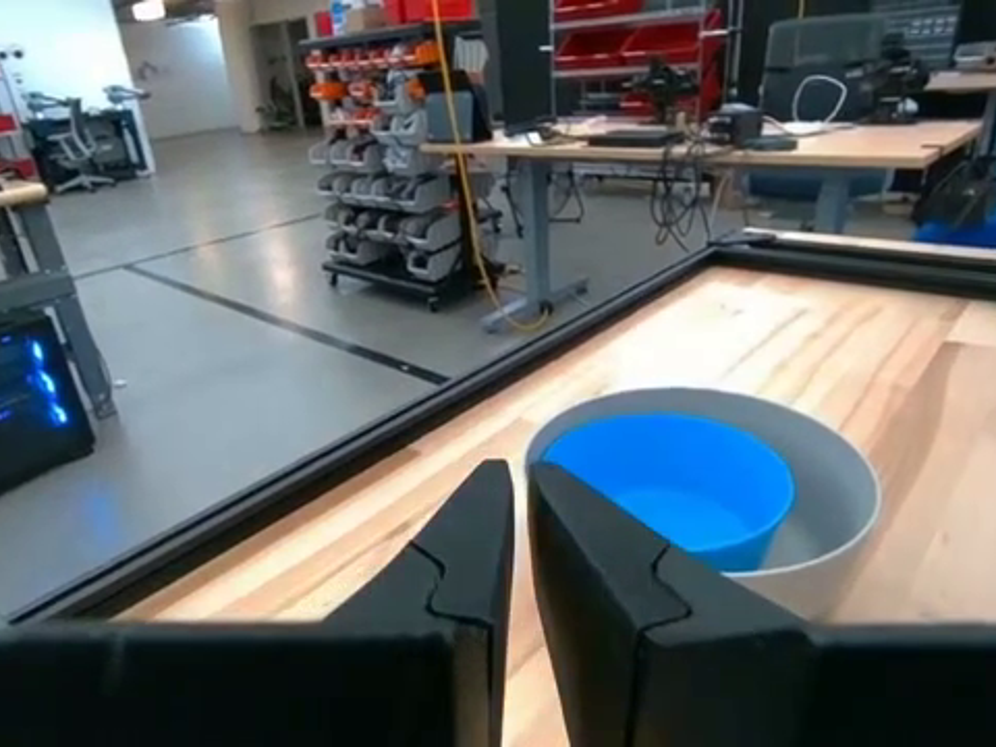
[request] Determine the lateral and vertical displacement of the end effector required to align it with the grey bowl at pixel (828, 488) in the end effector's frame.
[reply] right 0.172 metres and down 0.109 metres
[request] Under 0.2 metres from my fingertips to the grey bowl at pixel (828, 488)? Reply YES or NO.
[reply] NO
